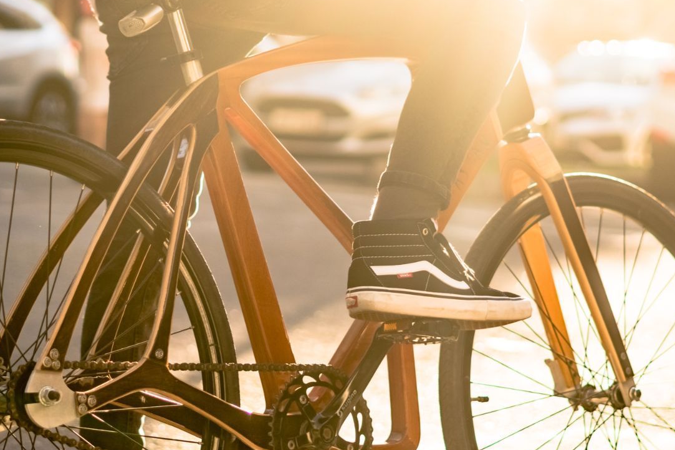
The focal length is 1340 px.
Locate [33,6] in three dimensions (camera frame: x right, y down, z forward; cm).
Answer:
(-339, -244, 1491)

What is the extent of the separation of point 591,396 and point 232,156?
93cm

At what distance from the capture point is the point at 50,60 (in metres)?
14.7

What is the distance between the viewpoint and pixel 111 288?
2364mm

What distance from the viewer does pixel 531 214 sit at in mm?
2774

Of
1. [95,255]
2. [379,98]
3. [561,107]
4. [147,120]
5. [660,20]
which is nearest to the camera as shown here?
[95,255]

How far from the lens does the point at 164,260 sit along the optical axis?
229cm

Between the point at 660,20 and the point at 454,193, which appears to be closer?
the point at 454,193

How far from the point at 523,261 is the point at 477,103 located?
1.63ft

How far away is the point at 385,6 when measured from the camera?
2494 mm

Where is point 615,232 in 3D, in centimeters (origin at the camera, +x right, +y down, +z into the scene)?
(64, 2, 308)

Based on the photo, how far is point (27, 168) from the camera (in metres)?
2.23

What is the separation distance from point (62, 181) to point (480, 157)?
90 centimetres

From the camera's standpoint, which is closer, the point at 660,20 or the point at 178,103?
the point at 178,103

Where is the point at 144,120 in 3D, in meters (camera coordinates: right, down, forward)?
(-0.38, -0.20, 2.61)

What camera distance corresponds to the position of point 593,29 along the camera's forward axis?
1443 inches

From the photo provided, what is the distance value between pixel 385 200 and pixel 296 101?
10.1m

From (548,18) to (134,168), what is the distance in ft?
114

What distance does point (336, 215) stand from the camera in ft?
8.56

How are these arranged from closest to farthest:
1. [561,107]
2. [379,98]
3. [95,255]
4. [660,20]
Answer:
[95,255] → [379,98] → [561,107] → [660,20]

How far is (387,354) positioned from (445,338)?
0.20 meters

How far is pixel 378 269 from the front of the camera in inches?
93.0
